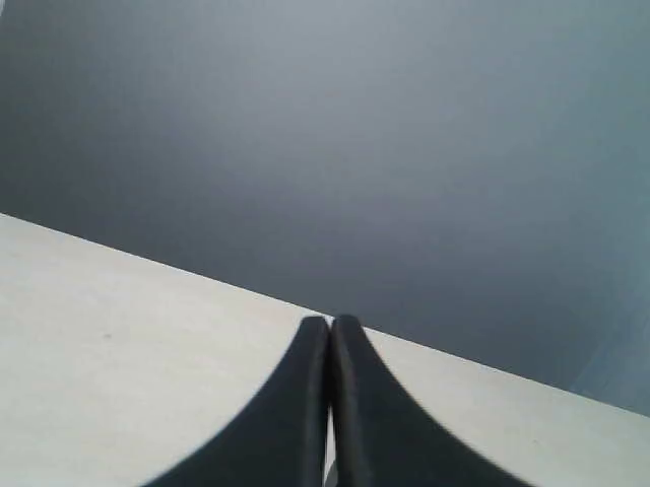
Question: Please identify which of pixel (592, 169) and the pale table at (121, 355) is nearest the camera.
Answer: The pale table at (121, 355)

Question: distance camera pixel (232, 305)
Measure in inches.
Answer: 27.0 inches

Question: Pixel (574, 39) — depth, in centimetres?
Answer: 100.4 centimetres

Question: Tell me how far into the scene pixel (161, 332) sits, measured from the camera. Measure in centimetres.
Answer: 55.8 centimetres

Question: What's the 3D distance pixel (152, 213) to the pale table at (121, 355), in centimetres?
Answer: 54.9 centimetres

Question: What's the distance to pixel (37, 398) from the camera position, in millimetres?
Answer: 402 millimetres

